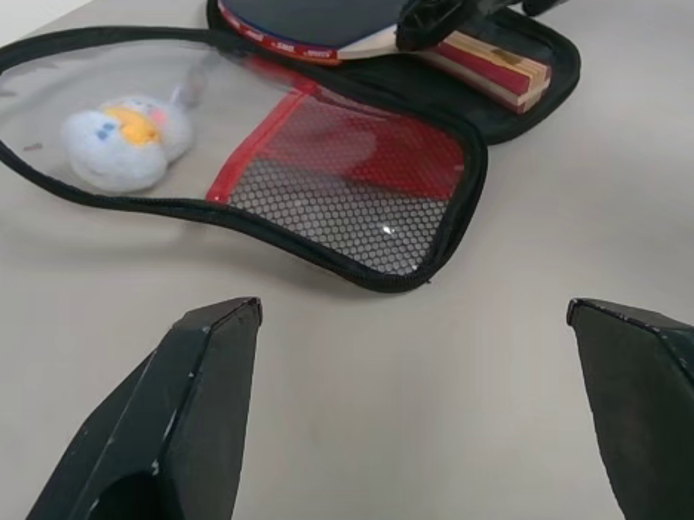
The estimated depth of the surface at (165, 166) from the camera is 287mm.
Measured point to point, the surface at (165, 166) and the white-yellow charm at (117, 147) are 26mm apart.
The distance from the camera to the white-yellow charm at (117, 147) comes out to 266mm.
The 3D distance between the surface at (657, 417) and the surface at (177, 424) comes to 58mm.
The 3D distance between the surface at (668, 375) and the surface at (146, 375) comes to 63mm.
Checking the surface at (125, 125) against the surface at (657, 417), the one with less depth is the surface at (657, 417).
